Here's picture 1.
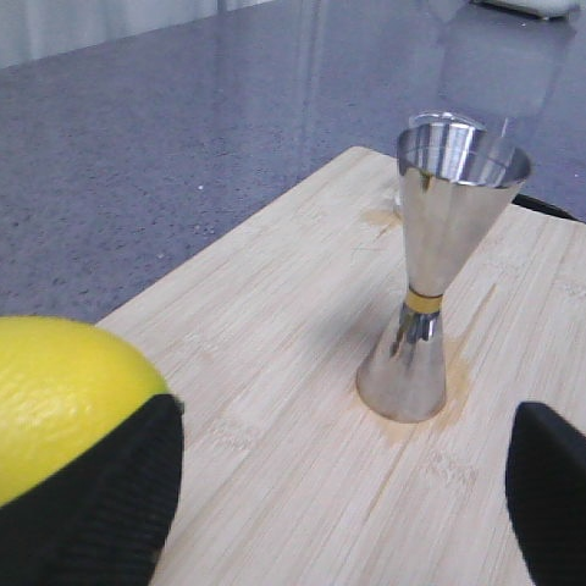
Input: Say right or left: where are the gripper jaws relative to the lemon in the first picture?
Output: right
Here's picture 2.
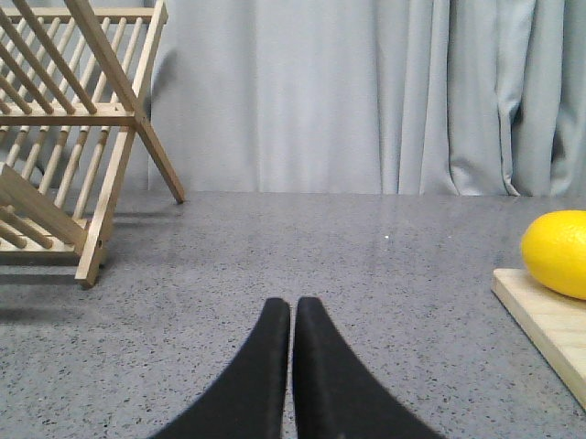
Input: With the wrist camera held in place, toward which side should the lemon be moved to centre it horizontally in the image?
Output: left
